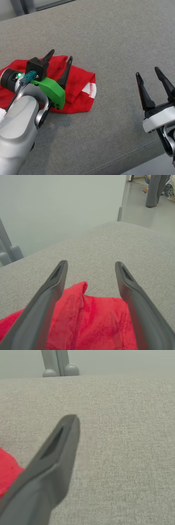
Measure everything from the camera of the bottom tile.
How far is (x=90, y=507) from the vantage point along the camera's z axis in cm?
23.4

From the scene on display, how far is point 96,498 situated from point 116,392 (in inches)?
7.16

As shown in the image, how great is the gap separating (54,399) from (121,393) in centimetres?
9.1

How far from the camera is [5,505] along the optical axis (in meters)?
0.074

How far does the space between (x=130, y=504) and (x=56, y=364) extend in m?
0.588

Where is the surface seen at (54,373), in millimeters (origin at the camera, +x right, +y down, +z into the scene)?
(-87, -173, 753)

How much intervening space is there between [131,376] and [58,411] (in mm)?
144

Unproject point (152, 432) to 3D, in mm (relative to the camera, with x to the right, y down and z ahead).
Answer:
(72, -5, 298)

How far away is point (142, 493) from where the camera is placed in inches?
9.37

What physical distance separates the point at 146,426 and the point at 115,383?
122mm

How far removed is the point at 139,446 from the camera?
28.4cm

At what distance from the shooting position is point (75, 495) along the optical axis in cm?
24.4

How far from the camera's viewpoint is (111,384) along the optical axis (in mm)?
403

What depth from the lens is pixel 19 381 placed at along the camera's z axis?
45.2 cm

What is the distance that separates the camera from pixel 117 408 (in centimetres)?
34.4

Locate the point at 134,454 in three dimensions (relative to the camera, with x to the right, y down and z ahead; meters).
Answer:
(0.048, 0.017, 0.274)

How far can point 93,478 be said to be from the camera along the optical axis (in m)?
0.256

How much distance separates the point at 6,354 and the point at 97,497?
1.965 feet
